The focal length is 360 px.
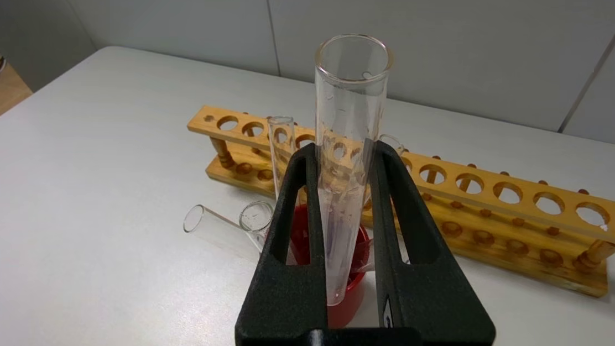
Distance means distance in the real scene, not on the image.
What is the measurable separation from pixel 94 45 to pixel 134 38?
131 millimetres

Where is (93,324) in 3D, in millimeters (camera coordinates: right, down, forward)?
(-194, 137, 328)

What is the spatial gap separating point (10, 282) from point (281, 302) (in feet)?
1.346

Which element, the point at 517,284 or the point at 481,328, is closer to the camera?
the point at 481,328

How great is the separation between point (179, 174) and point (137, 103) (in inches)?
7.28

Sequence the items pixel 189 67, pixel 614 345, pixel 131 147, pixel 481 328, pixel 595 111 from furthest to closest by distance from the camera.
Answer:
pixel 189 67 → pixel 131 147 → pixel 595 111 → pixel 614 345 → pixel 481 328

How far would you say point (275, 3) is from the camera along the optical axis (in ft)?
1.589

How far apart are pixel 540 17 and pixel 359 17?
19.8cm

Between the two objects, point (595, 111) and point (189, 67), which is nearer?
point (595, 111)

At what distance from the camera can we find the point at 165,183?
438mm

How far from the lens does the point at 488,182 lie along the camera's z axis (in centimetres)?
29.2

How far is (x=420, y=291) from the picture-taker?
85 millimetres

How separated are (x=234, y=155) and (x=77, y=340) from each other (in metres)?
0.237

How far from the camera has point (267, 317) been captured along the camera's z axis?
0.082 meters

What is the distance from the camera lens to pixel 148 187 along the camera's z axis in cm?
43.8

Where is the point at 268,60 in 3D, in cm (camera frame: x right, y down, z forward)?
(-6.1, -17.7, 56.5)

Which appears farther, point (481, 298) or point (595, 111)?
point (595, 111)

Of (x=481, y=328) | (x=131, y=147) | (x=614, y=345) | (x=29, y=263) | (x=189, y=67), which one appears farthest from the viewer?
(x=189, y=67)

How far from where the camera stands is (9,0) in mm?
736

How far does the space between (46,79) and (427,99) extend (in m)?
0.954

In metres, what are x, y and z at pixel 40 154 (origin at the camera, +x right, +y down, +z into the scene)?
(-0.363, -0.025, 0.491)

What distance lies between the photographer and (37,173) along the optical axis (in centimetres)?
46.7

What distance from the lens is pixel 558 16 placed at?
1.166 ft
